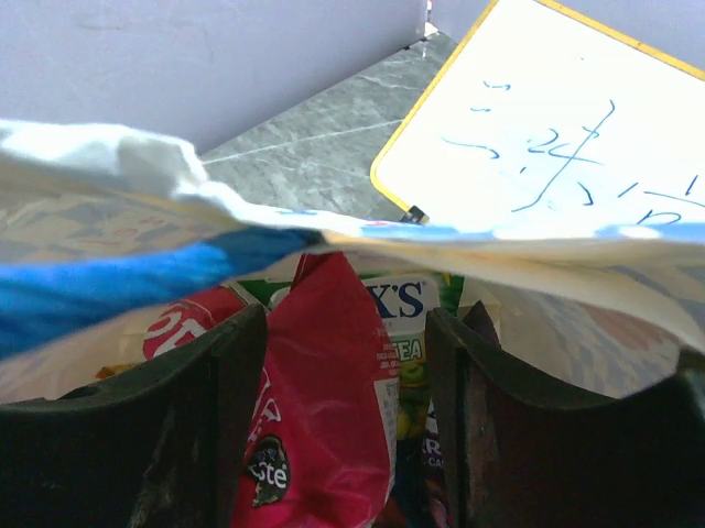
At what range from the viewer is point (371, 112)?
49.6cm

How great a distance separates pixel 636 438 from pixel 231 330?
97 millimetres

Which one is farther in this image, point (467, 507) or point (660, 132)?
point (660, 132)

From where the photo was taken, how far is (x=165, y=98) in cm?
43.7

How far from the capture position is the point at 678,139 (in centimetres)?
31.4

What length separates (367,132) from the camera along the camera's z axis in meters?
0.48

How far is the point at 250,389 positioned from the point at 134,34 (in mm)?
386

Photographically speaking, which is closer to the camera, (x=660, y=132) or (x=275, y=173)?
(x=660, y=132)

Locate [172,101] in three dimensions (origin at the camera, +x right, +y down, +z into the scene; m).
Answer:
(-0.195, -0.165, 0.444)

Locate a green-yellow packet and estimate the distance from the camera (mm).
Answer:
[416,319], 247 mm

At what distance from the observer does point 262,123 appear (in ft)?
1.62

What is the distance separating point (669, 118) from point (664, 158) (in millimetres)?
31

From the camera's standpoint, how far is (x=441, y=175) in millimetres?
382

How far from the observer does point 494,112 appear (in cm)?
36.8

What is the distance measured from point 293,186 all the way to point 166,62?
168mm

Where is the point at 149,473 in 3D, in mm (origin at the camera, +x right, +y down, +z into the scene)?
(-33, 34, 68)

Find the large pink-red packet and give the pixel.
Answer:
[331, 385]

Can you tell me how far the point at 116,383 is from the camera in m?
0.08

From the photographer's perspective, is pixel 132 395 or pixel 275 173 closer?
pixel 132 395
